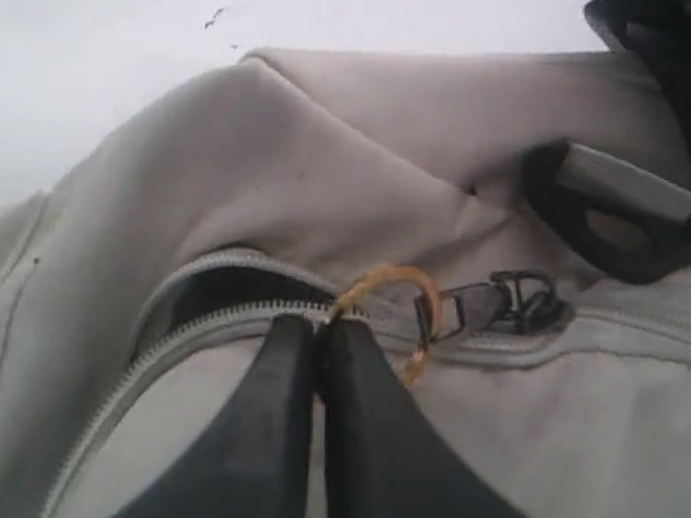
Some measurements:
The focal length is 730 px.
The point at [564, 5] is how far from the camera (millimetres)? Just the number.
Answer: 397
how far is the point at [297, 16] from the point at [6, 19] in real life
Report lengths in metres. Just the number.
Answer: 0.130
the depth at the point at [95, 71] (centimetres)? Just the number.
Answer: 31.2
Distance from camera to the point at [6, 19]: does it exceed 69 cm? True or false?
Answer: False
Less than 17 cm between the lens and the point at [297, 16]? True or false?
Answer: False
